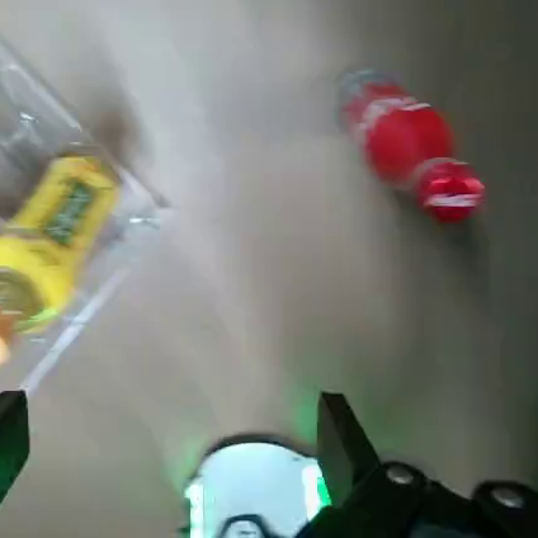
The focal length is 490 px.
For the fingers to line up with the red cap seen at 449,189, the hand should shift 12.2 cm to the right.
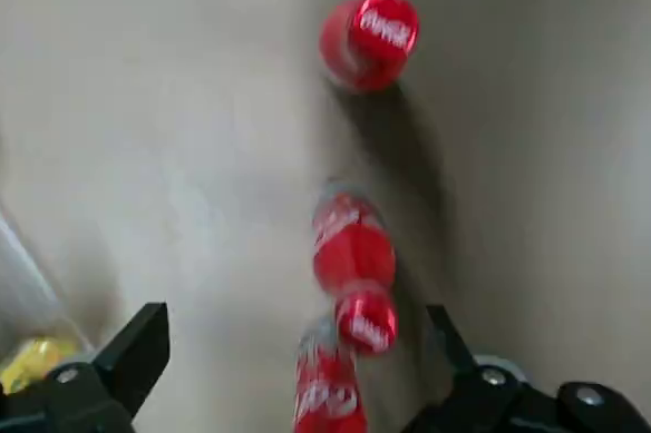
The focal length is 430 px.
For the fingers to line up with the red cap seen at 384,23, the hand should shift 3.3 cm to the right.
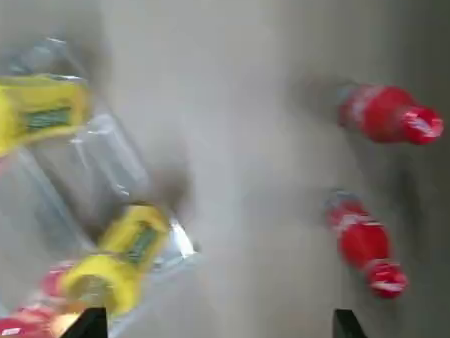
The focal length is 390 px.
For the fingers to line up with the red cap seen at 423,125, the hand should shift 14.3 cm to the right.
